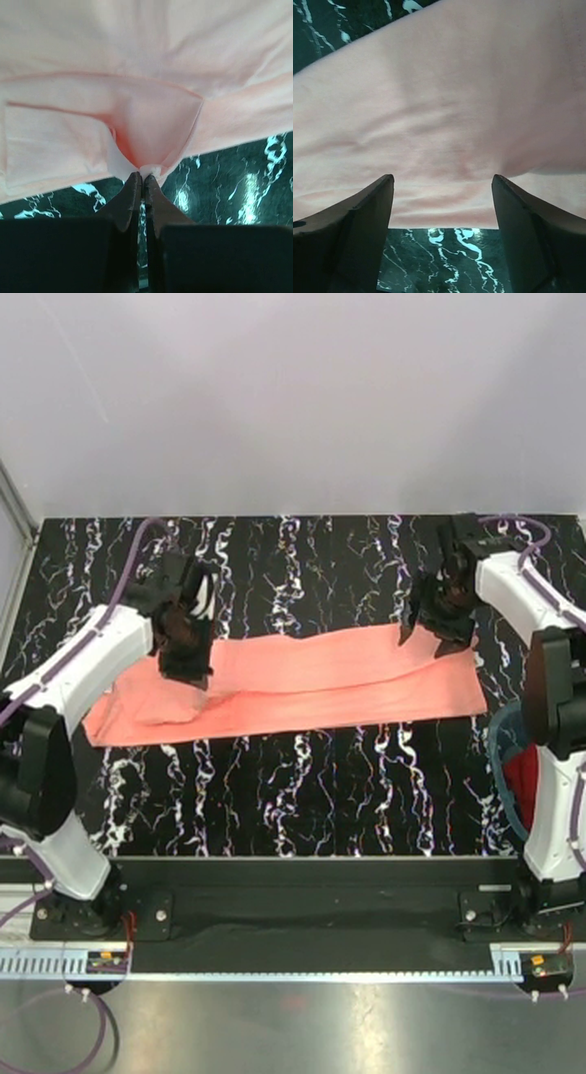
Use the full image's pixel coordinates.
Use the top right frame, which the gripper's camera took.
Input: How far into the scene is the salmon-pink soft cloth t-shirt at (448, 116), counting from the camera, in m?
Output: 0.178
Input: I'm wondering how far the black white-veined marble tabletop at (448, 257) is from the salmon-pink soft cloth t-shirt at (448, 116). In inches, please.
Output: 8.5
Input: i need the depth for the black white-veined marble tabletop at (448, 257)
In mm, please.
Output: 313
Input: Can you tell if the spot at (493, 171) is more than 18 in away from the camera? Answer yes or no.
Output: No.
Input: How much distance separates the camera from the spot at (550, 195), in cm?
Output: 19.6
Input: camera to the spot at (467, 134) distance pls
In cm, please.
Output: 18.2
